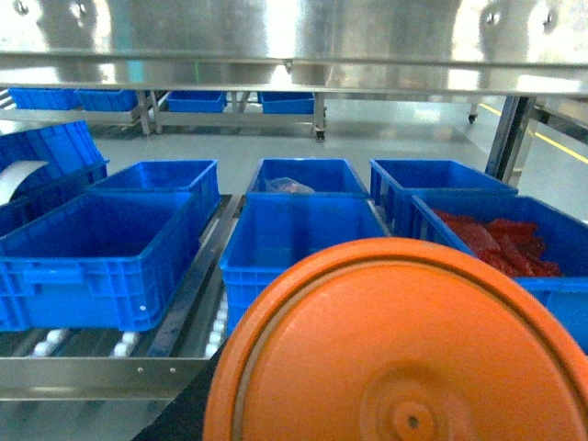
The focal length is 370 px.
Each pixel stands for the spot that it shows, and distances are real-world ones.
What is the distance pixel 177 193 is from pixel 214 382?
40.02 inches

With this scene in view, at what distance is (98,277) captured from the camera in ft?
2.19

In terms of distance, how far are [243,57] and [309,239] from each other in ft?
2.37

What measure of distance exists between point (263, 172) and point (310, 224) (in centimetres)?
43.3

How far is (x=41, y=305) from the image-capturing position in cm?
69.5

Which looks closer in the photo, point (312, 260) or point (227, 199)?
point (312, 260)

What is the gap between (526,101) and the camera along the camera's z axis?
1.18m

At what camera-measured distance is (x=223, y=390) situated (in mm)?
89

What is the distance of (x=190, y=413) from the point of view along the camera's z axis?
3.43 inches

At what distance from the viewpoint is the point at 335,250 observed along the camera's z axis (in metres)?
0.09

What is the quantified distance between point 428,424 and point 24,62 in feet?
1.59

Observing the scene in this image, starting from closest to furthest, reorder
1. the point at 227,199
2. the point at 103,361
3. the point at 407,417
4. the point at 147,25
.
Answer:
the point at 407,417, the point at 147,25, the point at 103,361, the point at 227,199

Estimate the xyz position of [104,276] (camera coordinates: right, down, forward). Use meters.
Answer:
(-0.356, 0.088, 0.666)

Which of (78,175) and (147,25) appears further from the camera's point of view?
(78,175)

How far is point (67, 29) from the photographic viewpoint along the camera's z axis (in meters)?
0.37

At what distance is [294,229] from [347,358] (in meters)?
0.96

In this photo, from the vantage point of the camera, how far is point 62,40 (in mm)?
371

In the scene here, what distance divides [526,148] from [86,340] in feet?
4.64

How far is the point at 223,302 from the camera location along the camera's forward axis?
83.2 cm

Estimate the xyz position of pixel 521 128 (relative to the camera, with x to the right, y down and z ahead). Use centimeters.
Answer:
(74.3, -33.6, 122.2)

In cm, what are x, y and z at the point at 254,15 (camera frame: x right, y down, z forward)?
(-4.3, -20.6, 35.3)

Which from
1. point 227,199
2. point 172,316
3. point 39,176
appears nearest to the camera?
point 172,316

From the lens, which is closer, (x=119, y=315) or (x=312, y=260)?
(x=312, y=260)
